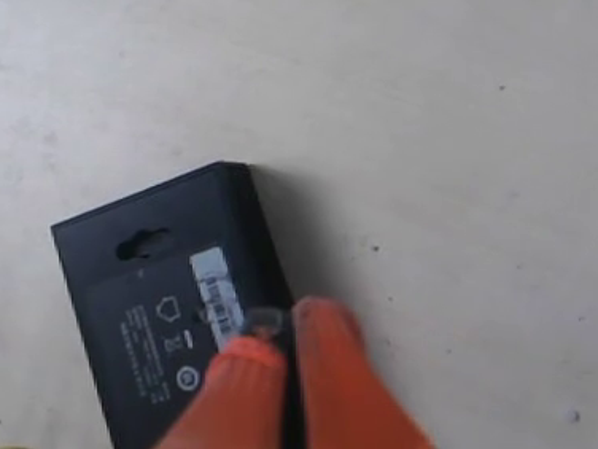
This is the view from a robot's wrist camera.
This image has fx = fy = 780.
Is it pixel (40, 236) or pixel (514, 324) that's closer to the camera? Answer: Pixel (514, 324)
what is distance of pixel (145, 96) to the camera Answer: 231 millimetres
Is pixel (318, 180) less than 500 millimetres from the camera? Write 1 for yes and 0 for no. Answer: 1
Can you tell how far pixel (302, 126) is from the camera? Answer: 217 millimetres
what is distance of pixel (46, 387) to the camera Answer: 243 millimetres
